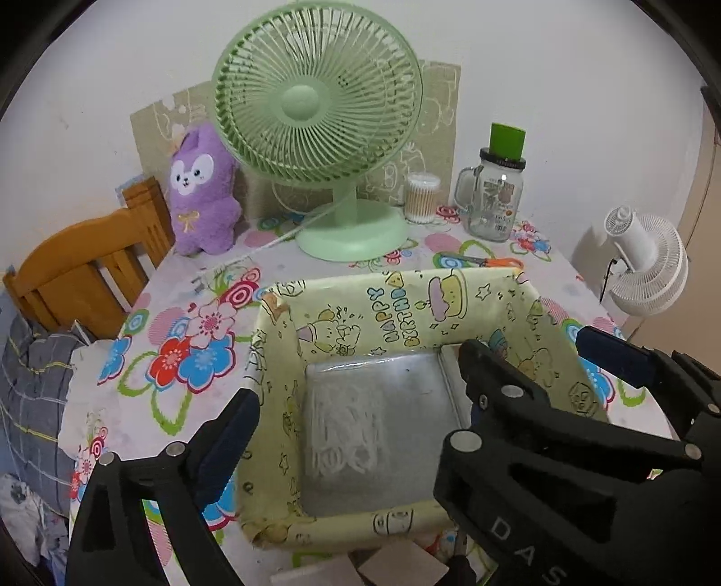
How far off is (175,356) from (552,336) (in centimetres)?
35.8

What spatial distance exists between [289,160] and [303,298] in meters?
0.157

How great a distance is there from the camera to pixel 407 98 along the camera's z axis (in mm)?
198

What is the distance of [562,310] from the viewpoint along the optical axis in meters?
0.294

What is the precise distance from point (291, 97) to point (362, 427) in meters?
0.282

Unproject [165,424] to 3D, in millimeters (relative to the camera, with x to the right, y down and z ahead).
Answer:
(-193, 107, 204)

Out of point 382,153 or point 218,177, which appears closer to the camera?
point 382,153

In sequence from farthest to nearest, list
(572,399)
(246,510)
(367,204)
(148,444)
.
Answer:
(367,204) > (148,444) > (572,399) > (246,510)

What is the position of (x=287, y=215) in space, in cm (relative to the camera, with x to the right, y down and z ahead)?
(-14.0, -18.3, 47.4)

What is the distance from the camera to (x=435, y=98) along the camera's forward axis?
35.3 cm

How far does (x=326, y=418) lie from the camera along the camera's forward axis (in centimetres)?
20.3

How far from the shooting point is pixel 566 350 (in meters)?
0.140

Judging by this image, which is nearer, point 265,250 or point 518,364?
point 518,364

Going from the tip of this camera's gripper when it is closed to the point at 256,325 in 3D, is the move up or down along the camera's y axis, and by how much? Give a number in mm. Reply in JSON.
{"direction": "up", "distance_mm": 28}

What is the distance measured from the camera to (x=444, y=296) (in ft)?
0.657

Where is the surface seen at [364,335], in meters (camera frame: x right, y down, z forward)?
(0.001, 0.016, 0.217)

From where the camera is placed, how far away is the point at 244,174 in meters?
0.414

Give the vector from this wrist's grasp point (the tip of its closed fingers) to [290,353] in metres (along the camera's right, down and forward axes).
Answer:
(-0.054, -0.006, 0.069)

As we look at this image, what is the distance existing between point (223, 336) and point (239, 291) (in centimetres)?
7.6

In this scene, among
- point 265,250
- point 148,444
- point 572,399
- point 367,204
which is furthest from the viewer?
point 367,204

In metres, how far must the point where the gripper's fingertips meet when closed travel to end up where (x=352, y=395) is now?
0.094

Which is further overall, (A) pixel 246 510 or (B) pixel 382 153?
(B) pixel 382 153

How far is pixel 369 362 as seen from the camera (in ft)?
0.784

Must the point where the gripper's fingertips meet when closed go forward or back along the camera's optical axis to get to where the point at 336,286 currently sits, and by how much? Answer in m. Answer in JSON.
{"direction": "forward", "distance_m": 0.054}

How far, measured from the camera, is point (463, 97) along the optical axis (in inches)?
13.74

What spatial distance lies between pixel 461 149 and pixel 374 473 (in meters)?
0.516

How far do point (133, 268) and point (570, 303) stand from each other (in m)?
0.833
